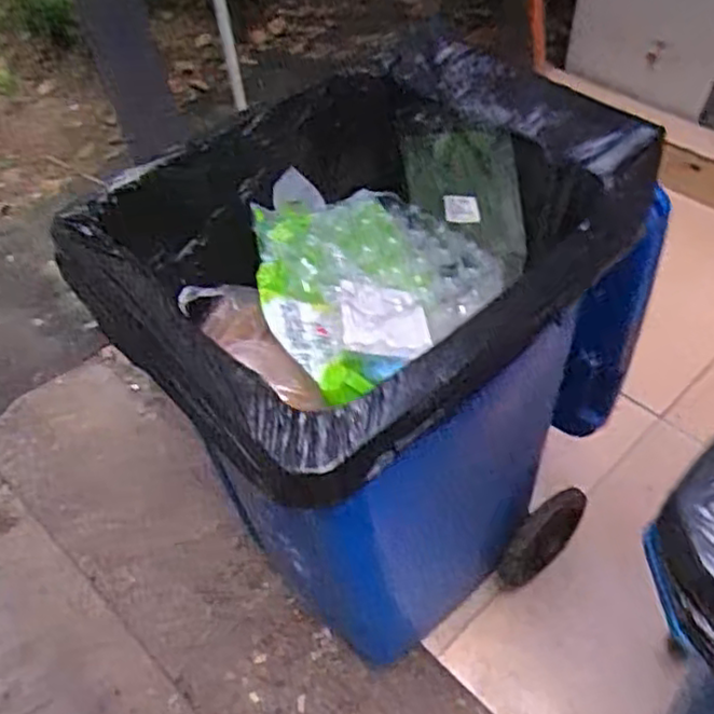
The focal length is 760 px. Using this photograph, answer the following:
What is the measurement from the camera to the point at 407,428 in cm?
59.1

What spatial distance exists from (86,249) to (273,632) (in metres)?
0.696

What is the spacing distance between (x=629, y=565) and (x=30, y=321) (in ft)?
4.066

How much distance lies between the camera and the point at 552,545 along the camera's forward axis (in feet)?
3.706

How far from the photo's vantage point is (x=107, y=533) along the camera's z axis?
1.307 m

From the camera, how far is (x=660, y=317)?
6.400 ft

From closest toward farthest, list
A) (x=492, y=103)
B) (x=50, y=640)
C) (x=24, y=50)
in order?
(x=492, y=103), (x=50, y=640), (x=24, y=50)

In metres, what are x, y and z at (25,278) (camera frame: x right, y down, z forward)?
(-0.730, -0.172, 1.666)

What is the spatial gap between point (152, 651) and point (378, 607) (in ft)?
1.268

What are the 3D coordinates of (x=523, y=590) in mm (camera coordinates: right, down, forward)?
(254, 356, 1151)

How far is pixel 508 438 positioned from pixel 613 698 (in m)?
0.388

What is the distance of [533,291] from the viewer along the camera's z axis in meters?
0.647

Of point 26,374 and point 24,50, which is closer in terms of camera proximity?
point 26,374

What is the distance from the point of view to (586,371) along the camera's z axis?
3.093ft

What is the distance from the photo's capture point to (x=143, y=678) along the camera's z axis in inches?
46.06

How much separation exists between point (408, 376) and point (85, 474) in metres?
0.960

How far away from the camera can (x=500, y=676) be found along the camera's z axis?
107.9 centimetres

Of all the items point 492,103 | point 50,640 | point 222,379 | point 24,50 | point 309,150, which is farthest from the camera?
point 24,50

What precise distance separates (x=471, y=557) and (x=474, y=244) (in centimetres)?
45.4

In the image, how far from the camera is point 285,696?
109.8 centimetres

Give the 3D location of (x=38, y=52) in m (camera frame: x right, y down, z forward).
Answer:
(-0.773, -0.739, 1.835)

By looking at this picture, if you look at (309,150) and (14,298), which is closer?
(309,150)

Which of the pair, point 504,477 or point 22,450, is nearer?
point 504,477
